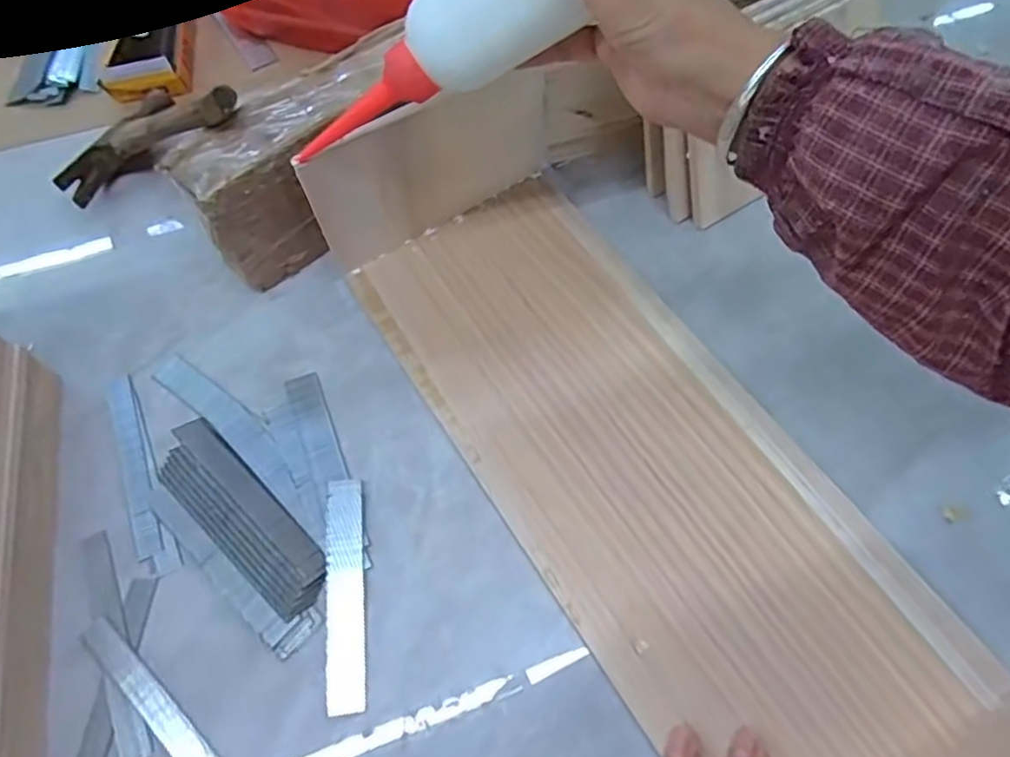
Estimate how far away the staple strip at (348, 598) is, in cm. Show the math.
Edge pixels: (346, 479), (345, 716)
Real span ≈ 12.2 cm
Span in pixels = √((346 - 345)² + (716 - 479)²) = 237 px
Focal length ≈ 690 px
Depth = focal length · real span / span in pixels = 690 · 12.2 / 237 = 35.5 cm
